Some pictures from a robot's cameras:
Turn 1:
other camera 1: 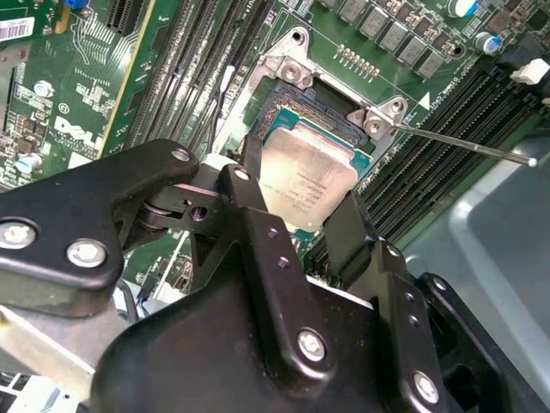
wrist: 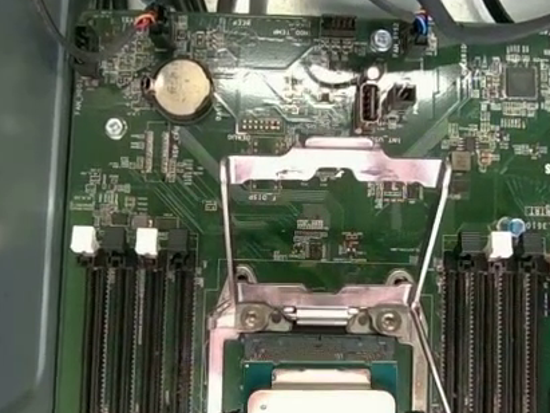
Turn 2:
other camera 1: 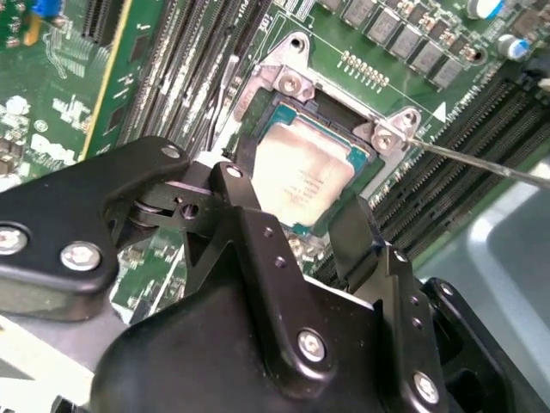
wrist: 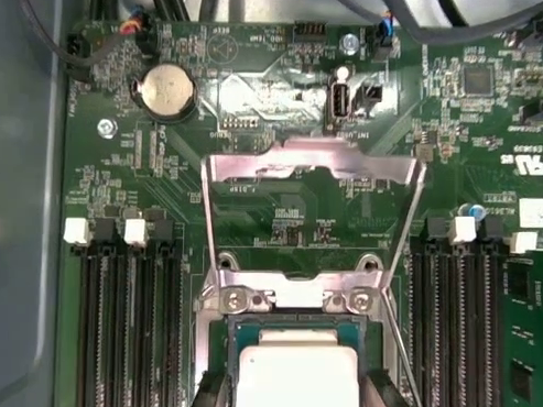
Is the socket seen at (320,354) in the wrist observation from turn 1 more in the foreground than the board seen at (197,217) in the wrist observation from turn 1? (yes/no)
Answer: yes
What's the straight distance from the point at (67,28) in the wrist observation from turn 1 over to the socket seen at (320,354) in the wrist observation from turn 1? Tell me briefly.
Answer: 14.0 cm or so.
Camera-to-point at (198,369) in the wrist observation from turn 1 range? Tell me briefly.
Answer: Somewhere near 18.2 cm.
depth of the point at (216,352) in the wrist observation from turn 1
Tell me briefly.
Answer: Estimated at 18.2 cm.
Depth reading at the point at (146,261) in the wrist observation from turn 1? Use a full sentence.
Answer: The point at (146,261) in the wrist observation from turn 1 sits about 17.6 cm away.
